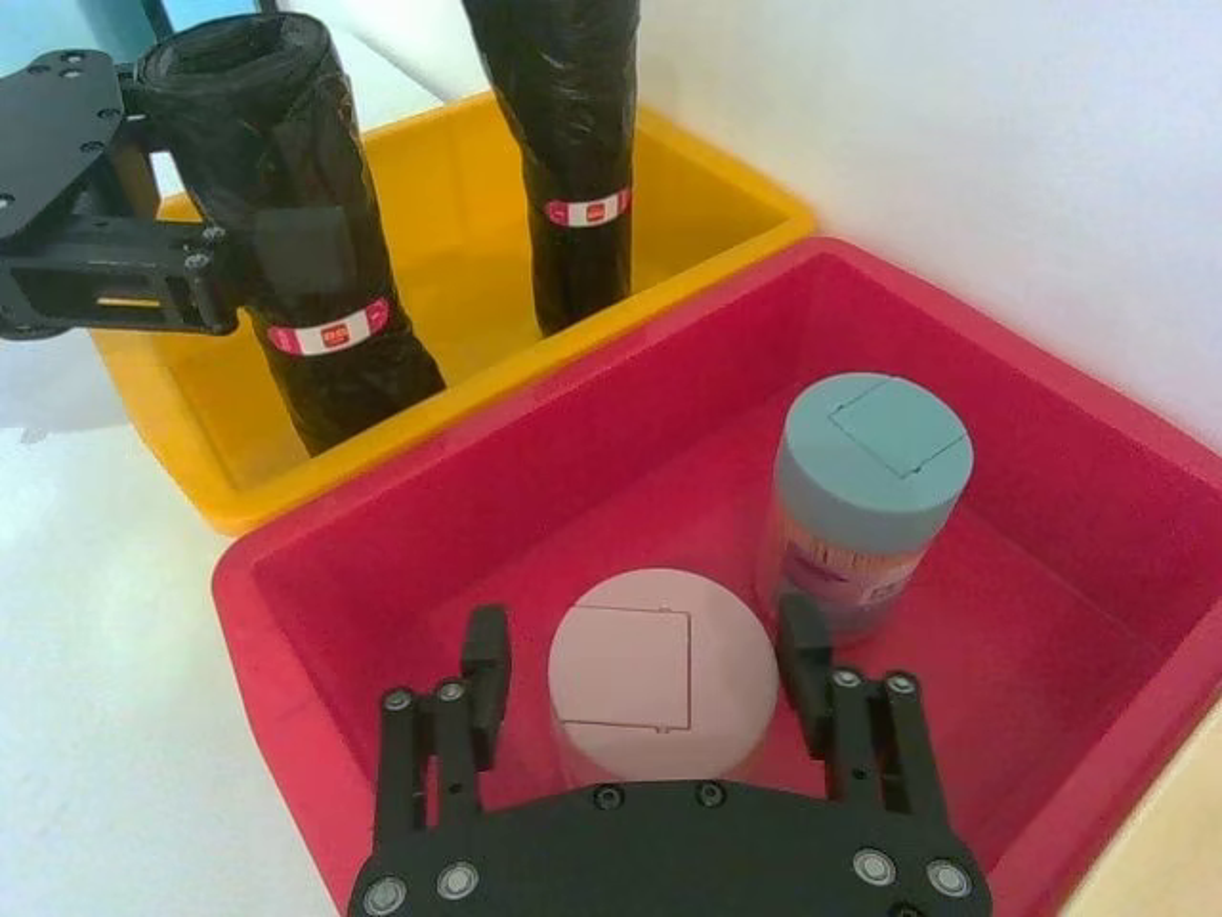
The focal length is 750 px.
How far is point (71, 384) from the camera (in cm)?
32.0
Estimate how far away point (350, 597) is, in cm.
22.0
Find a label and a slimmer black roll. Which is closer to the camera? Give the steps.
Label: pixel (337, 335), depth ≈ 21.5 cm
Slimmer black roll: pixel (243, 94), depth ≈ 16.3 cm
Compare the depths: 16.3 < 21.5
Closer to the camera: slimmer black roll
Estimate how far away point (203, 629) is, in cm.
25.1
